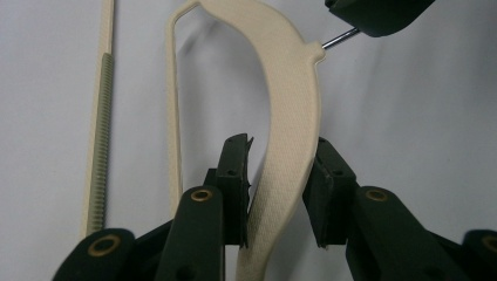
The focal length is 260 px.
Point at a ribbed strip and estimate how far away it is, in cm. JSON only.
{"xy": [102, 117], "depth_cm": 14.5}
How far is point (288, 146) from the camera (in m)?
0.077
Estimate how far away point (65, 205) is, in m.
0.133
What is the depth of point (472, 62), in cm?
12.5
